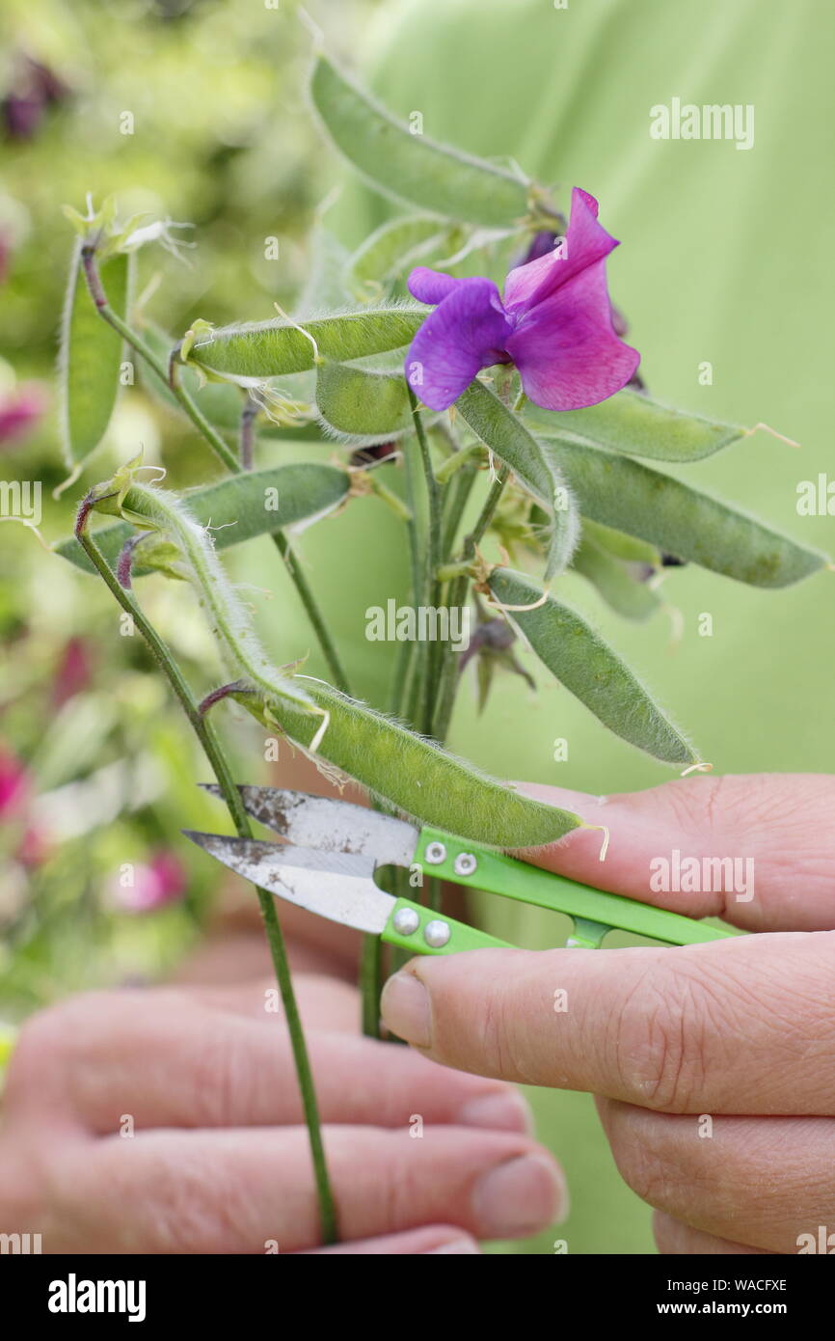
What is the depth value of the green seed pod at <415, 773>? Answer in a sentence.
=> It's 29.1 cm away.
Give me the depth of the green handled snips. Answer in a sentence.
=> Its depth is about 32.3 cm.
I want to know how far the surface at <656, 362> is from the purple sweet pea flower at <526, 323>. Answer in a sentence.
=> That's roughly 21.3 cm.
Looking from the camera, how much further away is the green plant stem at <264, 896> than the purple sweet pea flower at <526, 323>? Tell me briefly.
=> 4.9 cm, approximately.
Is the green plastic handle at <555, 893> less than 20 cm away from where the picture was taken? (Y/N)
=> N
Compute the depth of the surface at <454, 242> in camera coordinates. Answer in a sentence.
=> Its depth is about 34.0 cm.
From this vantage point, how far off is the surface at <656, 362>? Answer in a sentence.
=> The depth is 47.9 cm.
